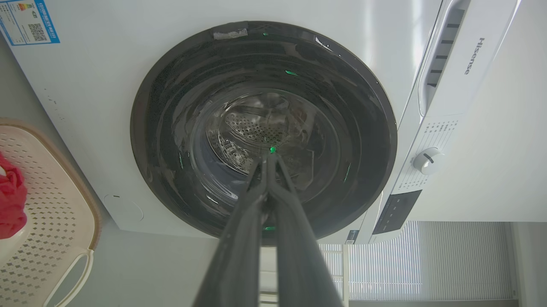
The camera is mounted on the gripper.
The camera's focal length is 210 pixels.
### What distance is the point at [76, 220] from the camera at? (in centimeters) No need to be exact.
40 centimeters, roughly.

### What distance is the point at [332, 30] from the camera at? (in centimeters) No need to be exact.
31 centimeters, roughly.

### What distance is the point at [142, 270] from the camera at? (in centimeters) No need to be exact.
72 centimeters, roughly.

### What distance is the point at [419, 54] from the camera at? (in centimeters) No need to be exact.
33 centimeters, roughly.

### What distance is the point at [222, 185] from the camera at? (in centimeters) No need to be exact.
51 centimeters, roughly.

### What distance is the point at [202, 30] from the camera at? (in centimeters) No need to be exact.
32 centimeters, roughly.

